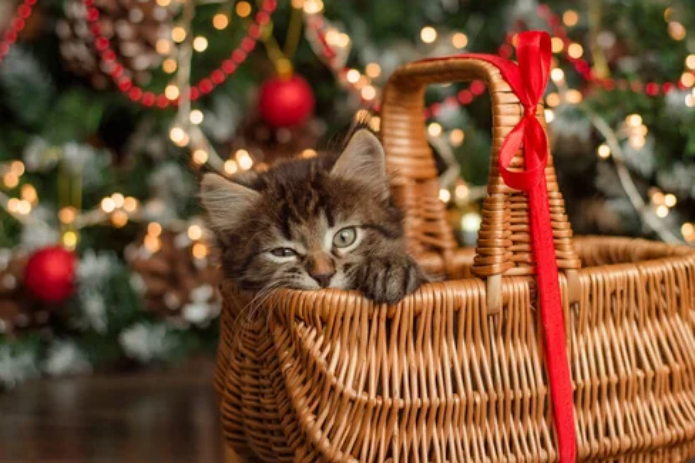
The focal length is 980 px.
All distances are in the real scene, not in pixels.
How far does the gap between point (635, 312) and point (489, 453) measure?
11.6 inches

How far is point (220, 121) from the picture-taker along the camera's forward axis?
2278mm

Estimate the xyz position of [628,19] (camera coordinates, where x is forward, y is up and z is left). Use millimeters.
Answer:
(2206, 483, -640)

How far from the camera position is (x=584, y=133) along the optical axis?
81.7 inches

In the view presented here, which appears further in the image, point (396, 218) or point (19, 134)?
point (19, 134)

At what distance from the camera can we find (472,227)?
7.25ft

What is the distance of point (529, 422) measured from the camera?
1260mm

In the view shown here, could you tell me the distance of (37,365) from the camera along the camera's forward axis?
2.31 m

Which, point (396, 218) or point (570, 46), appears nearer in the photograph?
point (396, 218)

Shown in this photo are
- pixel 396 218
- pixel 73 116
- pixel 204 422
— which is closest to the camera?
pixel 396 218

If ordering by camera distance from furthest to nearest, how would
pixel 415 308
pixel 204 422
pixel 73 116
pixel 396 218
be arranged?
pixel 73 116
pixel 204 422
pixel 396 218
pixel 415 308

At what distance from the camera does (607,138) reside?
2011 millimetres

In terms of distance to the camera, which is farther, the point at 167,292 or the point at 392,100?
the point at 167,292

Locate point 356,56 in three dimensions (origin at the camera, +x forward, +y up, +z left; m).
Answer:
(2.33, 0.42, -0.02)

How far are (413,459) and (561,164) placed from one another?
1.25 m

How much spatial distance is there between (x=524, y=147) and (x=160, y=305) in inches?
46.3

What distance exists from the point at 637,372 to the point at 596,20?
119cm

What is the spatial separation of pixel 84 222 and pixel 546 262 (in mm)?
1312

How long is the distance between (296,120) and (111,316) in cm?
63

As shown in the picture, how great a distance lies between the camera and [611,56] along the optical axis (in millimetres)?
2247

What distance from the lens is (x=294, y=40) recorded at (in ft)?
7.47

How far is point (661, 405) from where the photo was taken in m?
1.35

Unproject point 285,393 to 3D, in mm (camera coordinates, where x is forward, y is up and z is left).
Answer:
(1231, -203, 78)
